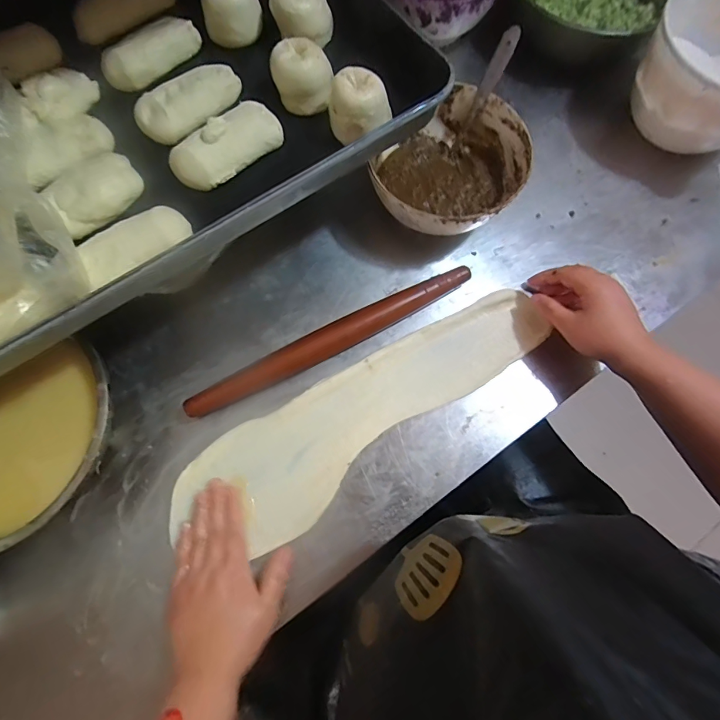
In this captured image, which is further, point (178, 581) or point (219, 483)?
point (219, 483)

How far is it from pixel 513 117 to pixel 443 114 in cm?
8.5

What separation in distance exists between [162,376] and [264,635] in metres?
0.278

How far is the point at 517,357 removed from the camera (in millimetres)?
463

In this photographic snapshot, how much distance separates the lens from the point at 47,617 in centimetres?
40.2

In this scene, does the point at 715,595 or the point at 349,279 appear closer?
the point at 715,595

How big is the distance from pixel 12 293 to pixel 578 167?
24.92 inches

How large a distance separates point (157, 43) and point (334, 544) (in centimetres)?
53.8

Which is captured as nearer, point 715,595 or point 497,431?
point 715,595

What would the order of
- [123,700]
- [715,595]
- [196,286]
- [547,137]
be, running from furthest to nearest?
[547,137]
[196,286]
[123,700]
[715,595]

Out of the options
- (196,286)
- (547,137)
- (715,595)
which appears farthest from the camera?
(547,137)

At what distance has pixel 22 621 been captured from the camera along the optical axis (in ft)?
1.317

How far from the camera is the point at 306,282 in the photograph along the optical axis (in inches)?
19.68

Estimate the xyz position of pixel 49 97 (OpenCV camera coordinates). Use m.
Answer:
(-0.306, -0.258, 0.416)

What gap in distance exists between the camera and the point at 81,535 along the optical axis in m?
0.421

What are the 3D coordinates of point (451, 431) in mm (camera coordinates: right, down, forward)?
(97, 76, 449)

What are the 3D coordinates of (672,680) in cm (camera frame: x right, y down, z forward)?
(11.8, 12.1, 16.0)

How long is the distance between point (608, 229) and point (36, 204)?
601 mm

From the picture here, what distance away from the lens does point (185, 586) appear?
38.0cm

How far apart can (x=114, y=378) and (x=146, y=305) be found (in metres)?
0.091

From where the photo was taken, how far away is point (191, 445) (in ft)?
1.459

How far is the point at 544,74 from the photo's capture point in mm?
598

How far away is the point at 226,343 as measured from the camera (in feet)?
1.572
